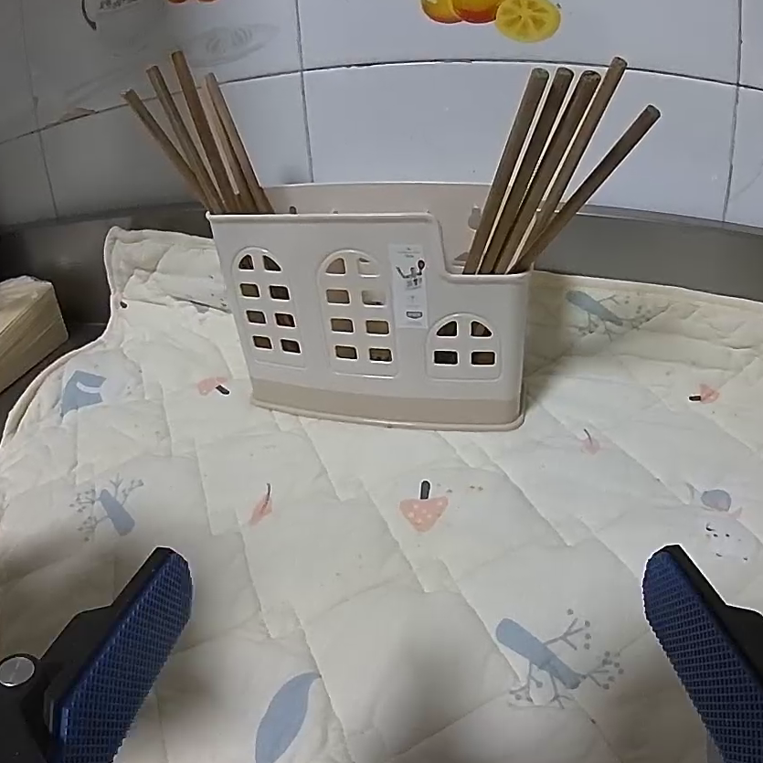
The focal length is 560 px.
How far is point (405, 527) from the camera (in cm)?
29.5
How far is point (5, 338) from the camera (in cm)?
44.5
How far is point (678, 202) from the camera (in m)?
0.374
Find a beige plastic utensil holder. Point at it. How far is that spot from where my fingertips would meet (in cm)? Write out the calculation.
Where the fingertips would meet: at (417, 549), depth: about 12.9 cm
Beige plastic utensil holder: at (356, 312), depth: about 32.8 cm
Ahead = object depth - fingertip depth = 32.8 - 12.9 = 19.9 cm
Right of the fingertips: about -3.4 cm
Down from the fingertips: about -8.5 cm
Total distance = sqrt(ahead^2 + right^2 + down^2) = sqrt(19.9^2 + (-3.4)^2 + (-8.5)^2) = 21.9 cm
